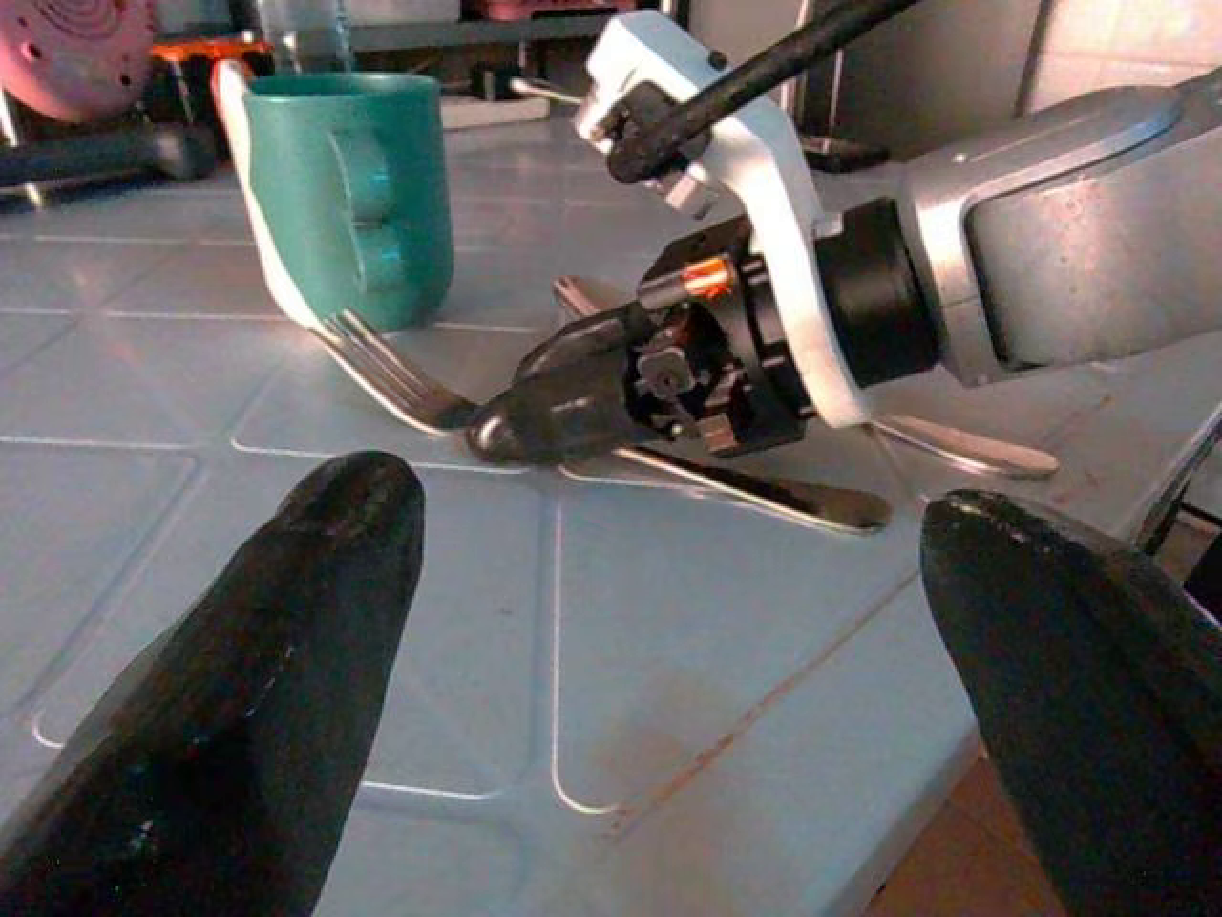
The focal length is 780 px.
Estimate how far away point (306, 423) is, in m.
0.258
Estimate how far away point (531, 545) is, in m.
0.206
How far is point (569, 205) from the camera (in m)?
0.492
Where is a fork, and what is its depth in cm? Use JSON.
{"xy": [396, 383], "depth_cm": 27.4}
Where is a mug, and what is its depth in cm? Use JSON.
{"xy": [337, 151], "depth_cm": 25.8}
